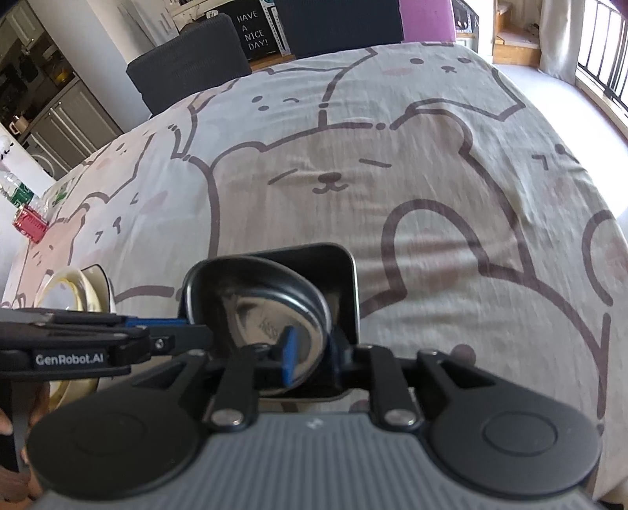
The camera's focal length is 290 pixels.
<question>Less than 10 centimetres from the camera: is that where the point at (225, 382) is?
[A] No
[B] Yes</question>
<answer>[B]</answer>
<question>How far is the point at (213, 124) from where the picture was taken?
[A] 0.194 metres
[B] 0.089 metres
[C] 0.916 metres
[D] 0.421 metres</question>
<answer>[D]</answer>
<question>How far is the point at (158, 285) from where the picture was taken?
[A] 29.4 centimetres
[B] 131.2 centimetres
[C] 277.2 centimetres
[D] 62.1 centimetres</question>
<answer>[A]</answer>
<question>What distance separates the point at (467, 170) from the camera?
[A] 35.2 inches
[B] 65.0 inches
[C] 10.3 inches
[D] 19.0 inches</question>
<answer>[C]</answer>
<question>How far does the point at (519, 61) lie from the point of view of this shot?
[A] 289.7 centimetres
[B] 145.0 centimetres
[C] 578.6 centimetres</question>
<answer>[B]</answer>
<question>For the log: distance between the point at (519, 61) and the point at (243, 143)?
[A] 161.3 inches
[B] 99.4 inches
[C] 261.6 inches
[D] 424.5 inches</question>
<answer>[B]</answer>
